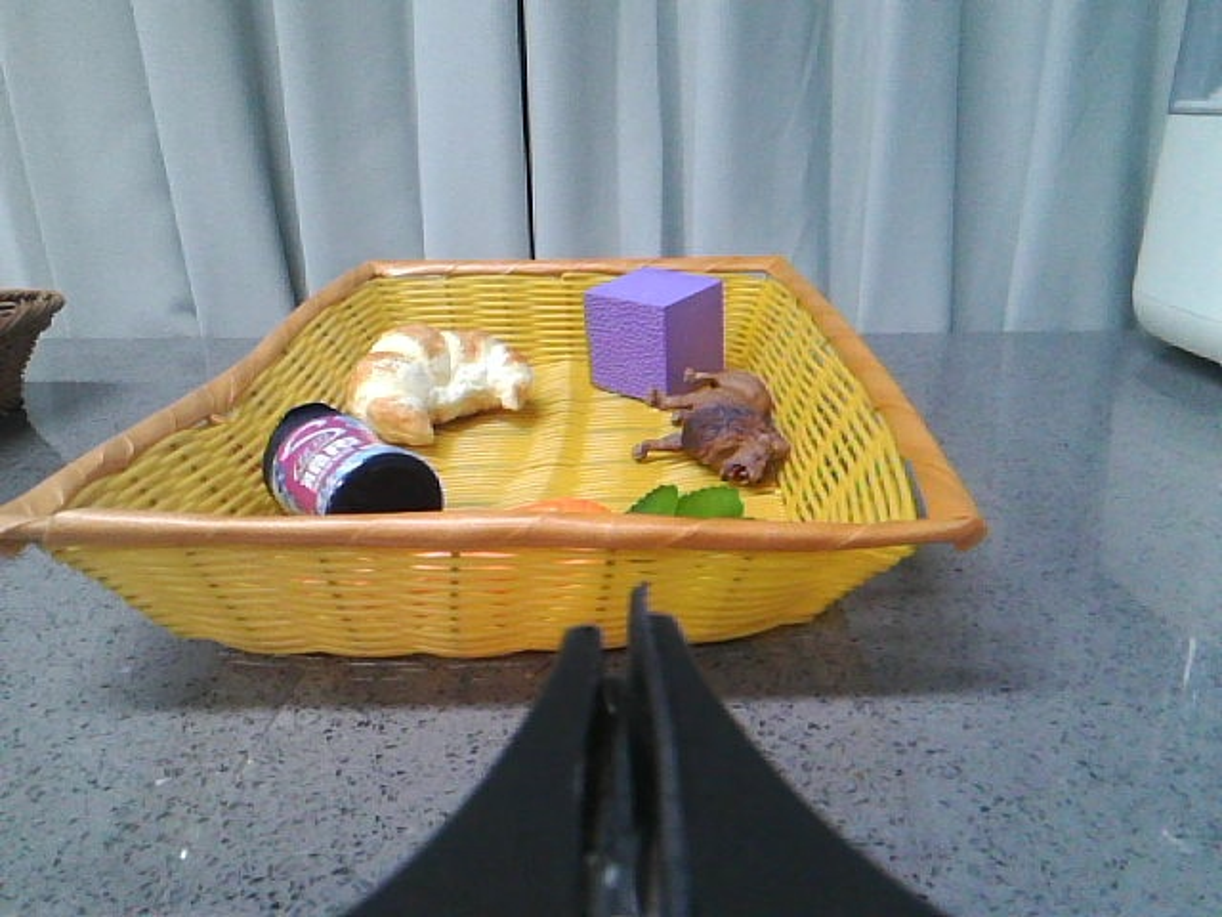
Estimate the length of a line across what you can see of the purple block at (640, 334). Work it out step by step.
Real span ≈ 8.0 cm
Edge pixels: (587, 334), (722, 334)
Span in pixels = 722 − 587 = 135 px
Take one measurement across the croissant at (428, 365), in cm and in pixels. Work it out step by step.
Real span ≈ 5.6 cm
Edge pixels: (413, 325), (449, 420)
Span in pixels = √((449 − 413)² + (420 − 325)²) = 102 px
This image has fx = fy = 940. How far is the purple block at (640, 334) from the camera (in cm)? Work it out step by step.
Distance = focal length × real span ÷ span in pixels = 940 × 8.0 ÷ 135 = 55.7 cm
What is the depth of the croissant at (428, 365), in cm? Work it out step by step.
Distance = focal length × real span ÷ span in pixels = 940 × 5.6 ÷ 102 = 51.6 cm
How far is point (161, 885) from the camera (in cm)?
23.1
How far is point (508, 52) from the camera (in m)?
0.702
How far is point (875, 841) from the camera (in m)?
0.238
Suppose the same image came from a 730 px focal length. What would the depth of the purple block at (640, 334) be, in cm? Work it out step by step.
Distance = focal length × real span ÷ span in pixels = 730 × 8.0 ÷ 135 = 43.3 cm
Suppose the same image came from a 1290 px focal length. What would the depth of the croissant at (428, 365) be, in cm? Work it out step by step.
Distance = focal length × real span ÷ span in pixels = 1290 × 5.6 ÷ 102 = 70.8 cm
